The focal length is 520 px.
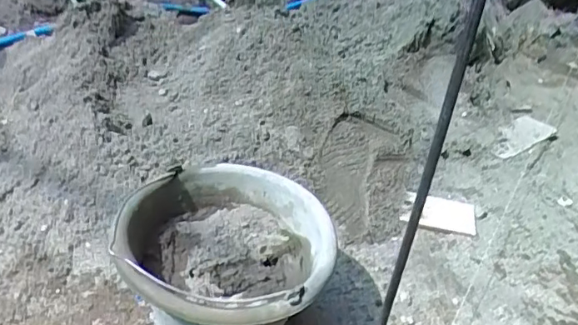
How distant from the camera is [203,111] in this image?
1.046m

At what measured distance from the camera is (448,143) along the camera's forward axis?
1.187 meters

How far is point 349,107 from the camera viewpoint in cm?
109.3

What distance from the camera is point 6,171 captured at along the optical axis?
40.82 inches

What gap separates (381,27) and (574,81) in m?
0.701

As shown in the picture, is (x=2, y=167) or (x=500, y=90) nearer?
(x=2, y=167)

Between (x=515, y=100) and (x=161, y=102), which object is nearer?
(x=161, y=102)

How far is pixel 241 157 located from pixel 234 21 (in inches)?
17.10

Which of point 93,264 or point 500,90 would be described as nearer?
point 93,264

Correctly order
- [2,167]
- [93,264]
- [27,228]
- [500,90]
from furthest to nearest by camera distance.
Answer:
[500,90] > [2,167] > [27,228] > [93,264]

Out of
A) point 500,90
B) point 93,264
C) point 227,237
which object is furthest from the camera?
point 500,90

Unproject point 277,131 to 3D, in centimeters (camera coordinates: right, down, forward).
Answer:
(-2.2, -6.0, 100.2)

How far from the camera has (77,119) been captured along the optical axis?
1.030 m

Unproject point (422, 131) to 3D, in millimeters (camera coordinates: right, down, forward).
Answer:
(296, -69, 1157)

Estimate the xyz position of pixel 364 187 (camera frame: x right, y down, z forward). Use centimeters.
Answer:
(14.2, 4.8, 98.1)

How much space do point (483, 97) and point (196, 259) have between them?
99.3 centimetres

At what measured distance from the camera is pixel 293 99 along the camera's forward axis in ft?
3.502

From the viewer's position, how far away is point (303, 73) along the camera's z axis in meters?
1.085

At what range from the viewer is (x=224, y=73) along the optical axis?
111.6 cm

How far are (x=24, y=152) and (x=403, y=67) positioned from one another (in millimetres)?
887

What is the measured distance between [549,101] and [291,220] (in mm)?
1130

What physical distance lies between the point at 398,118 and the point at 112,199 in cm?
61.3

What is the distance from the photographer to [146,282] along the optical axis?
20.43 inches
